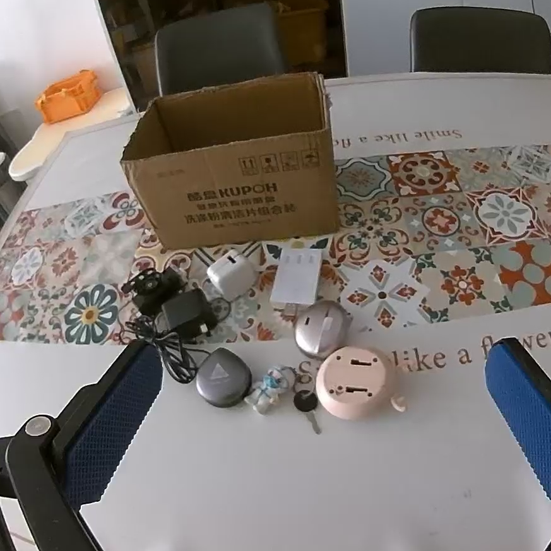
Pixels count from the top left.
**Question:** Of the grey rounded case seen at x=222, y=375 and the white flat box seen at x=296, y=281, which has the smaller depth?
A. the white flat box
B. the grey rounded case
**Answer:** B. the grey rounded case

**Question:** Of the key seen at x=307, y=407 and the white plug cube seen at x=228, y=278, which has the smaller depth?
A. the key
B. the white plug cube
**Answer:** A. the key

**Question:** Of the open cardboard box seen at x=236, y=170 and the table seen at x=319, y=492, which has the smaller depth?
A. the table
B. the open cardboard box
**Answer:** A. the table

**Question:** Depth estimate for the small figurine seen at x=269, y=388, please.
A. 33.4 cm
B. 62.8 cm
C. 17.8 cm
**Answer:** A. 33.4 cm

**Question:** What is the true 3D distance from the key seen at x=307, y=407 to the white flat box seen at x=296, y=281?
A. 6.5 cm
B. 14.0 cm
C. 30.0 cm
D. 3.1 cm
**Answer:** B. 14.0 cm

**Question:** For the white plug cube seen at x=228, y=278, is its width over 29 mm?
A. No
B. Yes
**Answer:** B. Yes

